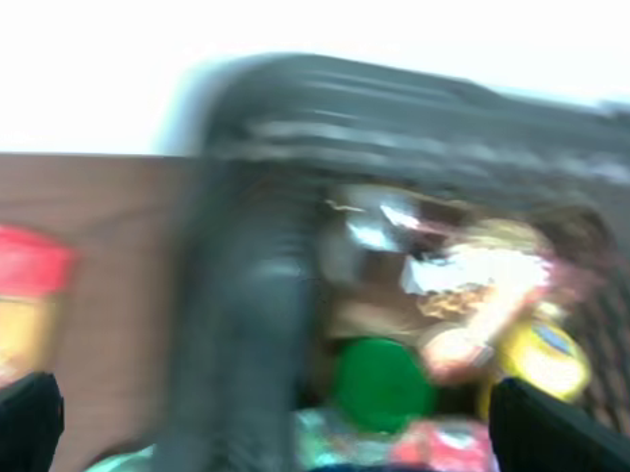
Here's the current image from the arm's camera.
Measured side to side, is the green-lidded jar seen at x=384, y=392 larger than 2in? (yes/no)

yes

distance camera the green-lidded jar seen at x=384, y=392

13.1in

